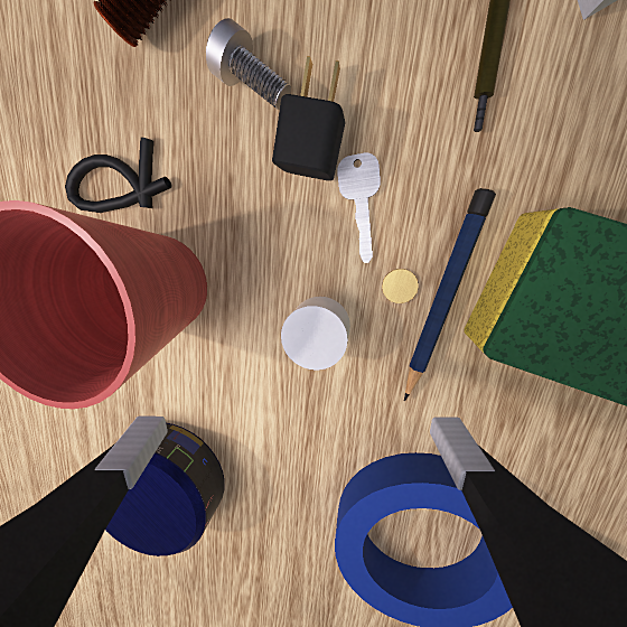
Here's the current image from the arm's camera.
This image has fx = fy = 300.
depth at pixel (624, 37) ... 12.4 centimeters.
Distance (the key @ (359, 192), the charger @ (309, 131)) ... 3.9 centimeters.
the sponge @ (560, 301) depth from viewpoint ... 12.1 centimeters.
